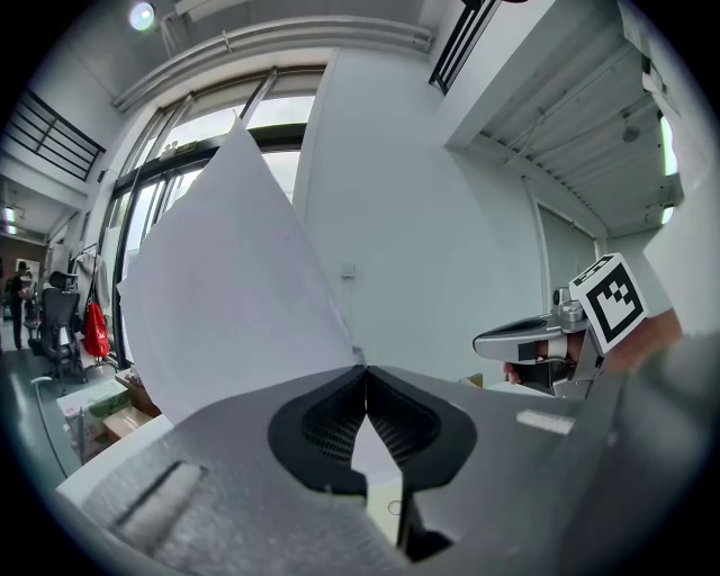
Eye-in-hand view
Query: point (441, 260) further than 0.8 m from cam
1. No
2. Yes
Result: 2
